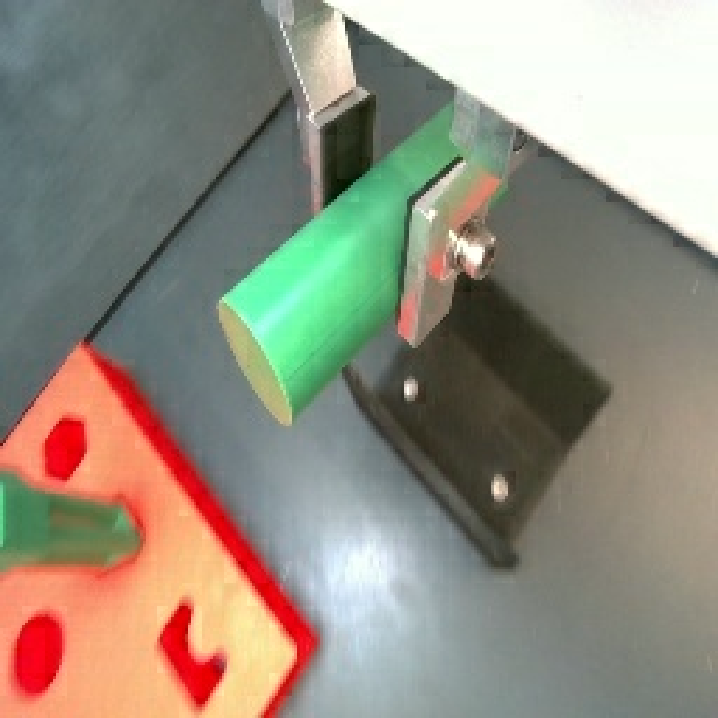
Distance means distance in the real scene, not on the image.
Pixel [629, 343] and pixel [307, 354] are 27 cm apart.
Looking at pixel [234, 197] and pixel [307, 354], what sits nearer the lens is pixel [307, 354].
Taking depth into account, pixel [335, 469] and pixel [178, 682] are 14 cm apart.
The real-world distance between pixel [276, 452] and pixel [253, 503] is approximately 3 cm.
